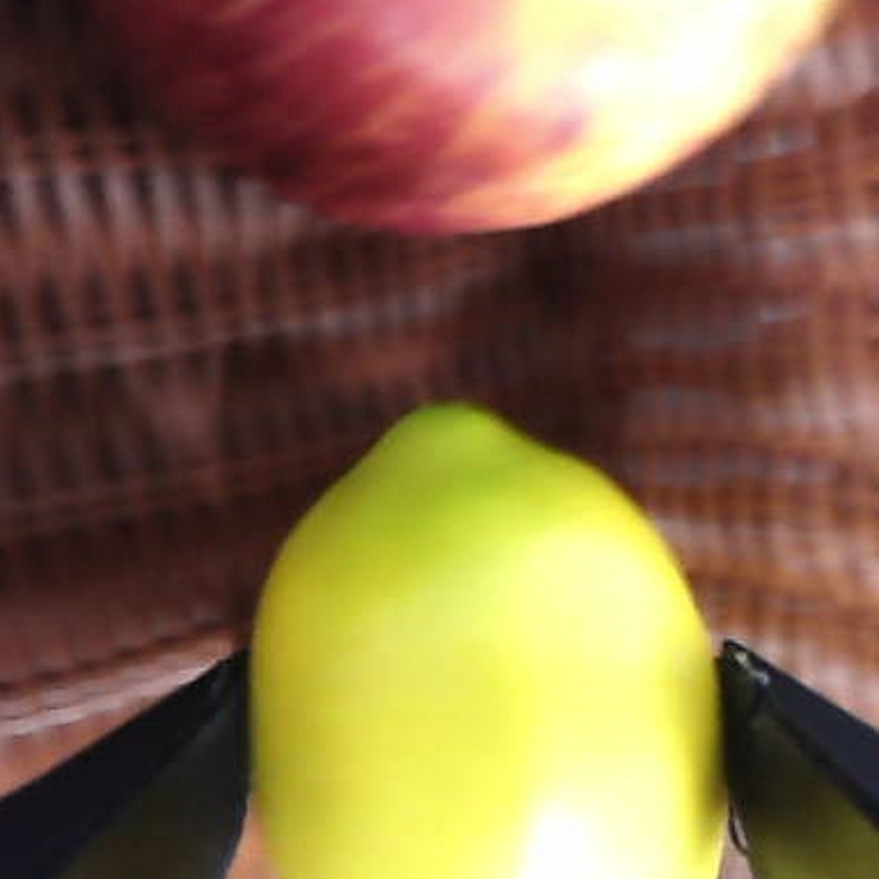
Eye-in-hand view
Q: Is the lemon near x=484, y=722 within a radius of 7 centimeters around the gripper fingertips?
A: Yes
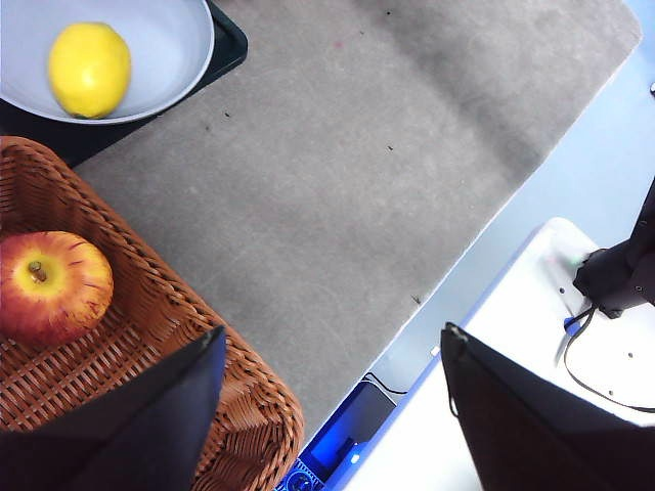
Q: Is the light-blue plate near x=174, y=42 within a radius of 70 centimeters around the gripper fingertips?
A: Yes
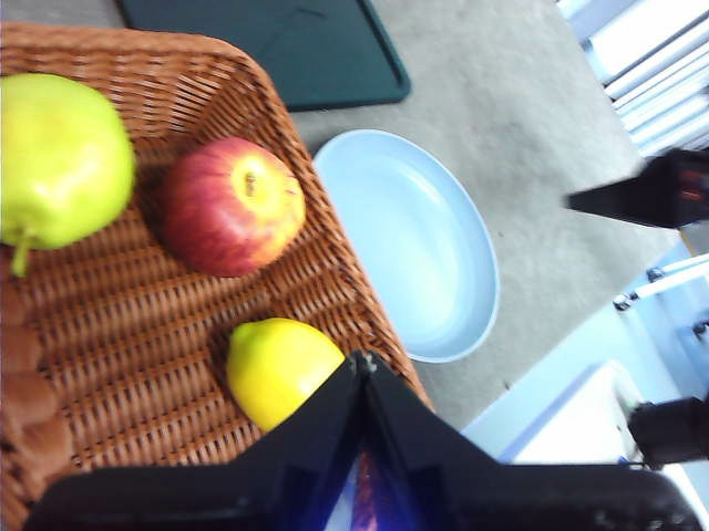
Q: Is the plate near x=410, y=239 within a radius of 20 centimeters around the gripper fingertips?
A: No
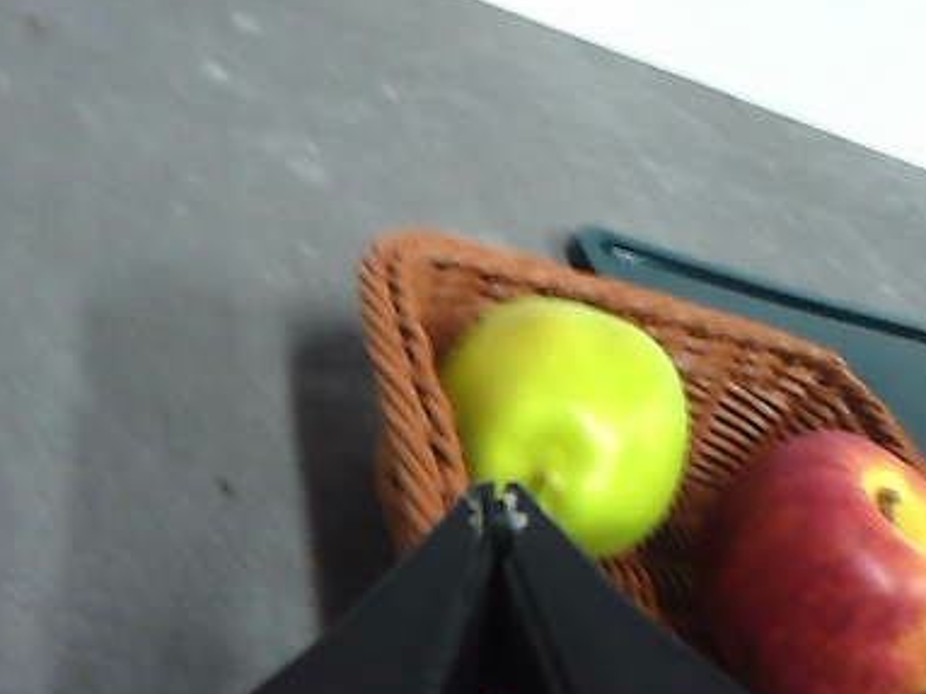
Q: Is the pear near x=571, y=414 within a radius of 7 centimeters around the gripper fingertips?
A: No
